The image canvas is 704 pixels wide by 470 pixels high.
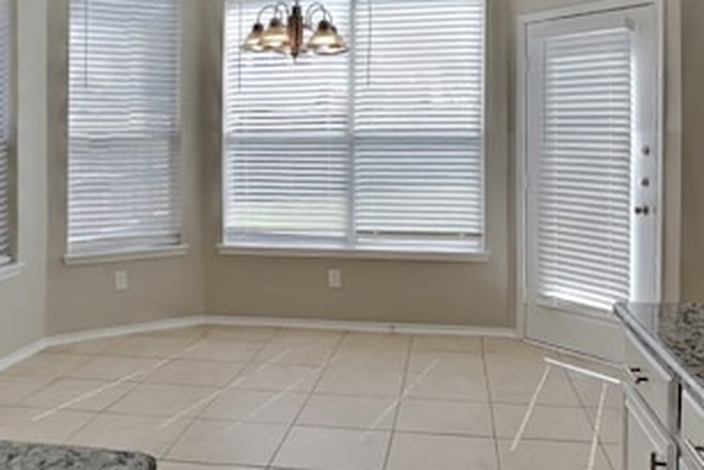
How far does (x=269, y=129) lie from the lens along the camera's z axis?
17.5 ft

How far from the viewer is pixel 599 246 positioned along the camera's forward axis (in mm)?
4665

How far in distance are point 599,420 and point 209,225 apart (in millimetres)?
3002

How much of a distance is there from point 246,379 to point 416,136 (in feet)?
6.55

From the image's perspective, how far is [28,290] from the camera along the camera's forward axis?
4.72m

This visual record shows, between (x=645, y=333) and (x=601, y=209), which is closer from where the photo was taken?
(x=645, y=333)

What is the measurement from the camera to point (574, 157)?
15.6 feet

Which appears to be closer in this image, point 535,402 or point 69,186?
point 535,402

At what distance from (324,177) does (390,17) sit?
1.21 meters

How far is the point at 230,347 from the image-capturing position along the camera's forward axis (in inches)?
196

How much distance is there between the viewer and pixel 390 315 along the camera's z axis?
540cm

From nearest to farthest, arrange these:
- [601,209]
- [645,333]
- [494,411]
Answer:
[645,333], [494,411], [601,209]

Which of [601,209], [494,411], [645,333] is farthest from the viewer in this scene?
[601,209]

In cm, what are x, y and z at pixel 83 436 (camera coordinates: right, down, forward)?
(-123, 91, 349)

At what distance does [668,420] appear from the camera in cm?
174

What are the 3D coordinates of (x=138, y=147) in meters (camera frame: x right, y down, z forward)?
(-1.49, -0.61, 5.18)

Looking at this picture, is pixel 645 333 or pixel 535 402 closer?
pixel 645 333

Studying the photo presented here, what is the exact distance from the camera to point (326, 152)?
5.31 metres

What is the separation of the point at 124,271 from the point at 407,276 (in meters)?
1.96

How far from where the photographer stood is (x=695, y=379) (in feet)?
5.09

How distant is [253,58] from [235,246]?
137cm

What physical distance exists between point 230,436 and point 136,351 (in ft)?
5.07

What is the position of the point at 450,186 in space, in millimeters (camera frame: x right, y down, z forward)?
(669, -342, 5206)
